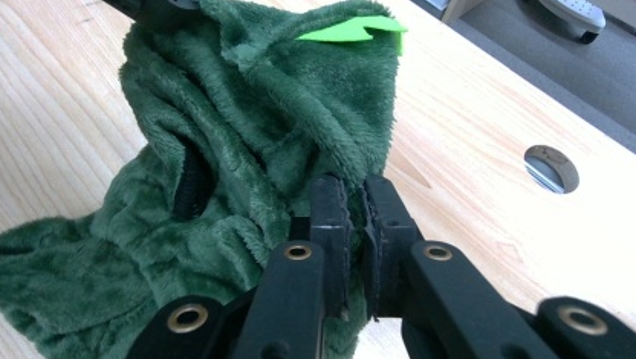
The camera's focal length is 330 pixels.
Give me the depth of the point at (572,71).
The point at (572,71) sits about 122.1 centimetres away.
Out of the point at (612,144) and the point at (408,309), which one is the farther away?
The point at (612,144) is deeper.
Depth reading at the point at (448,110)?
Looks like 30.6 centimetres.
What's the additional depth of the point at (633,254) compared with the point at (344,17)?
Roughly 14.8 centimetres.
